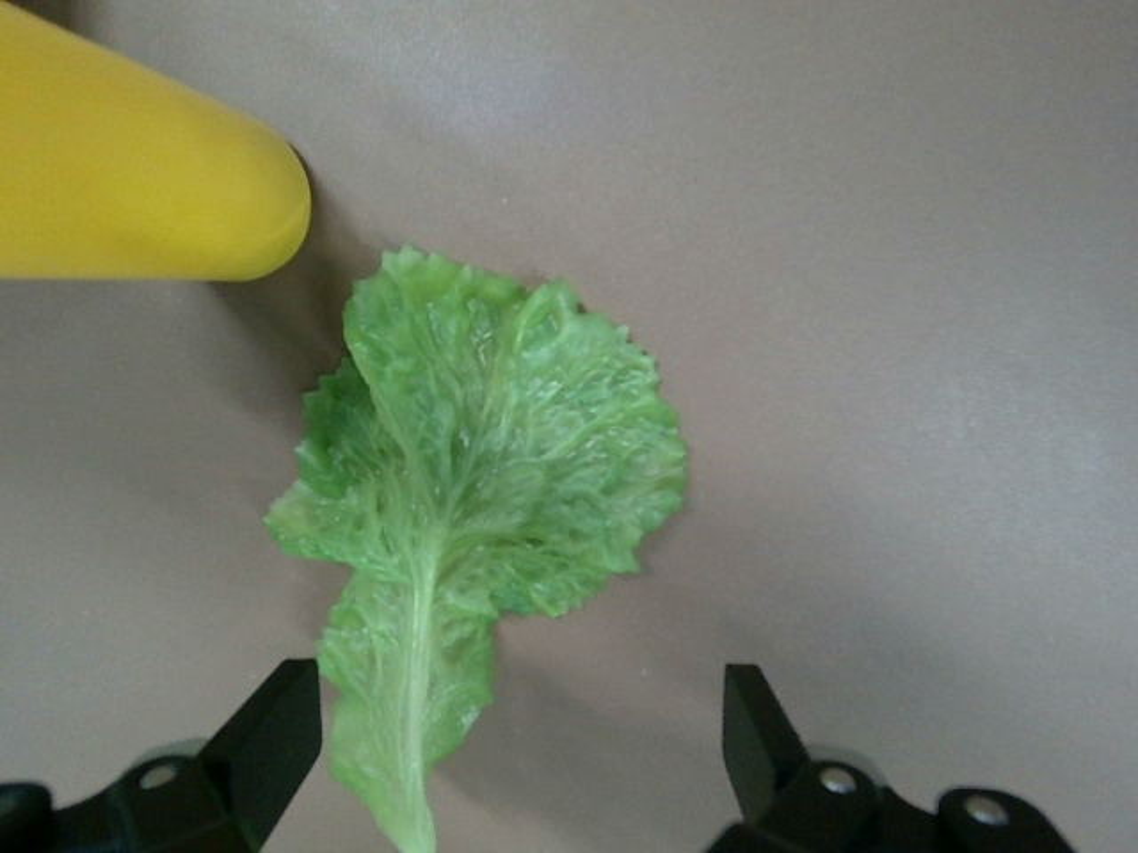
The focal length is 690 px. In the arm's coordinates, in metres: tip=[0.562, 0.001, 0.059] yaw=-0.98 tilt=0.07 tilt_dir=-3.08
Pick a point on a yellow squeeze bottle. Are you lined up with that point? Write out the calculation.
Yellow squeeze bottle: at (132, 176)
Going straight down, the gripper lands at: (545, 580)
Offset right in the picture ≈ -0.071 m
Offset up in the picture ≈ 0.113 m
Picture right, in the arm's axes = (cos(yaw), sin(yaw)) = (cos(-0.98), sin(-0.98)) = (0.557, -0.830)
Picture up, in the arm's axes = (-sin(yaw), cos(yaw)) = (0.830, 0.557)
Move = offset right × picture right + offset up × picture up = -0.071 × (0.557, -0.830) + 0.113 × (0.830, 0.557) = (0.054, 0.122) m
New position = tip + move = (0.562, 0.001) + (0.054, 0.122) = (0.616, 0.123) m
Length of the move = √(0.054² + 0.122²) = 0.133 m
Lined up (within 0.02 m)? 0.133 ≥ 0.02, so no
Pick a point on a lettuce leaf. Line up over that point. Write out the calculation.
Lettuce leaf: at (491, 452)
Going straight down, the gripper lands at: (545, 580)
Offset right in the picture ≈ -0.014 m
Offset up in the picture ≈ 0.046 m
Picture right, in the arm's axes = (cos(yaw), sin(yaw)) = (cos(-0.98), sin(-0.98)) = (0.557, -0.830)
Picture up, in the arm's axes = (-sin(yaw), cos(yaw)) = (0.830, 0.557)
Move = offset right × picture right + offset up × picture up = -0.014 × (0.557, -0.830) + 0.046 × (0.830, 0.557) = (0.030, 0.037) m
New position = tip + move = (0.562, 0.001) + (0.030, 0.037) = (0.592, 0.038) m
Length of the move = √(0.030² + 0.037²) = 0.048 m
Lined up already (within 0.02 m)? 0.048 ≥ 0.02, so no
